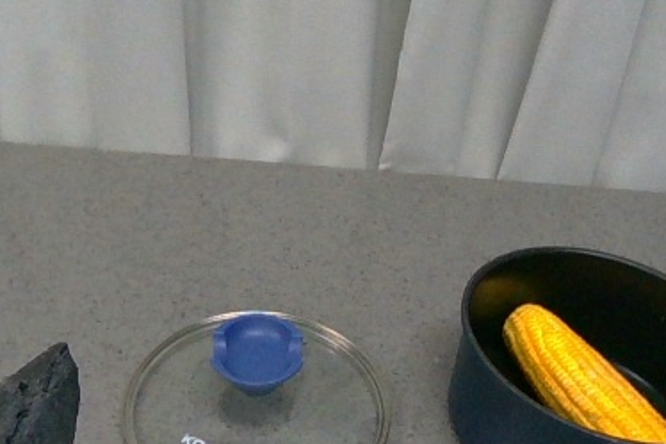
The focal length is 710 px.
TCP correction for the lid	4.1cm to the left, then 25.8cm down
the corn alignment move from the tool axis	14.7cm to the right, then 21.2cm down
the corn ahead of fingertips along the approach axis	24.8cm
